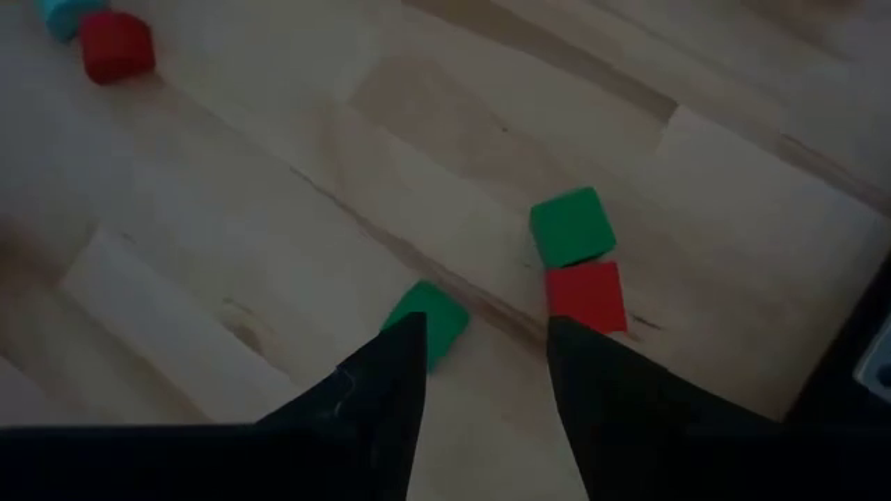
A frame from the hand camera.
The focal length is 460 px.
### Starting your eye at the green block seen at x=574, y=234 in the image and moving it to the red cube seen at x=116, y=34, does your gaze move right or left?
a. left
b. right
a.

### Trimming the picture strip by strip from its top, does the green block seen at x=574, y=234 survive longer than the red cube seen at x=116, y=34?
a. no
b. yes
b.

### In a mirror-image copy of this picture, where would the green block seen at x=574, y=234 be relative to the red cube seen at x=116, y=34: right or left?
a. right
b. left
b.

